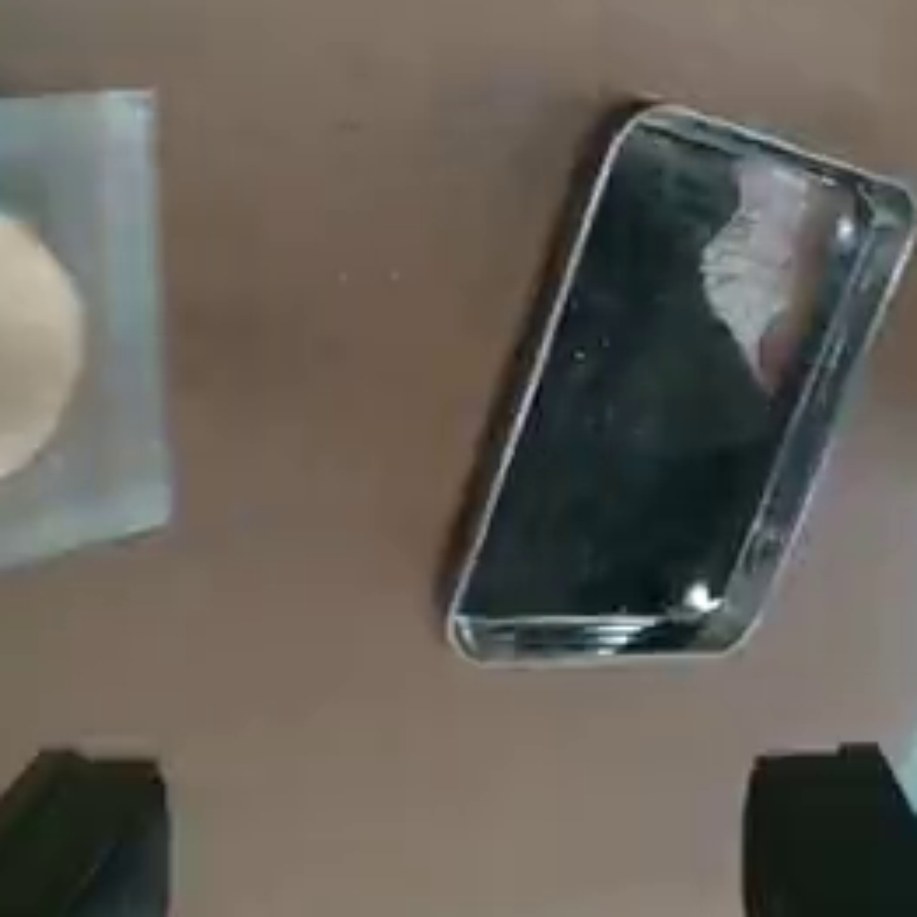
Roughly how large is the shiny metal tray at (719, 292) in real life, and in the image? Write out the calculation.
Real size ≈ 26.5 cm
Opposite edges: (584, 659), (775, 140)
Size in pixels = √((775 - 584)² + (659 - 140)²) = 553 px
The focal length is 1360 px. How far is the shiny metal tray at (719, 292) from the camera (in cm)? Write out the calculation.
Depth = focal length · real size / size in pixels = 1360 · 26.5 / 553 = 65.2 cm
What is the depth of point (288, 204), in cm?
49.7
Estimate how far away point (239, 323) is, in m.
0.50
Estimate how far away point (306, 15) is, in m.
0.47
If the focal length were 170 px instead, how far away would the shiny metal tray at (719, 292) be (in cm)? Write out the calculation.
Depth = focal length · real size / size in pixels = 170 · 26.5 / 553 = 8.1 cm
